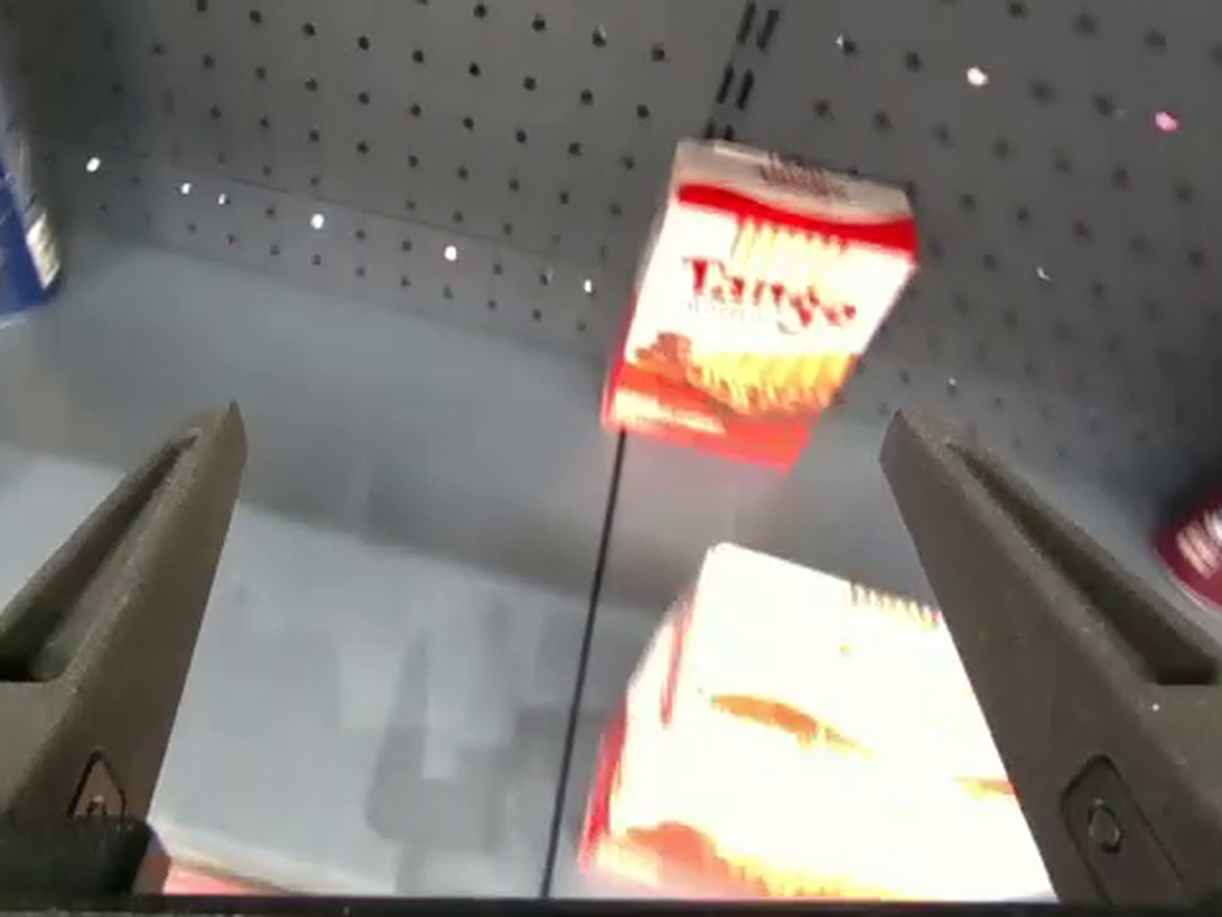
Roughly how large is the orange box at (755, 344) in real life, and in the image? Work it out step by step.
Actual size: about 14.8 cm
Endpoints: (724, 451), (806, 170)
Size in the image = sqrt((806 - 724)^2 + (451 - 170)^2) = 293 px
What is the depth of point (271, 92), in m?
0.386
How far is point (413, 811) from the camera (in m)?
0.321
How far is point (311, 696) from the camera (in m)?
0.343
